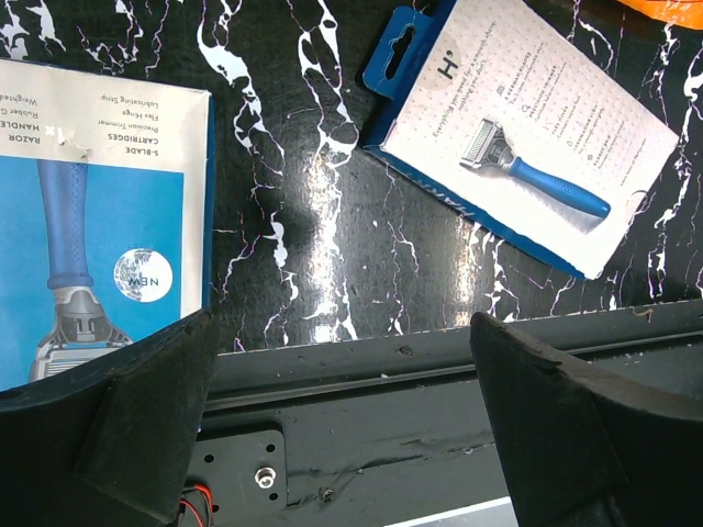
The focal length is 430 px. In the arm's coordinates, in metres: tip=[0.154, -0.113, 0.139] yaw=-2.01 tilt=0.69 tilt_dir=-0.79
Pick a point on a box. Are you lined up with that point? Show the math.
Box: at (105, 156)
Going straight down, the gripper lands at: (292, 252)
Offset right in the picture ≈ -0.093 m
Offset up in the picture ≈ 0.057 m
Picture right, in the arm's axes = (cos(yaw), sin(yaw)) = (cos(-2.01), sin(-2.01)) = (-0.425, -0.905)
Picture up, in the arm's axes = (-sin(yaw), cos(yaw)) = (0.905, -0.425)
Move = offset right × picture right + offset up × picture up = -0.093 × (-0.425, -0.905) + 0.057 × (0.905, -0.425) = (0.091, 0.060) m
Goal = tip + move = (0.154, -0.113) + (0.091, 0.060) = (0.245, -0.053) m
Length of the move = √(0.091² + 0.060²) = 0.109 m
Lined up (within 0.02 m)? 0.109 ≥ 0.02, so no
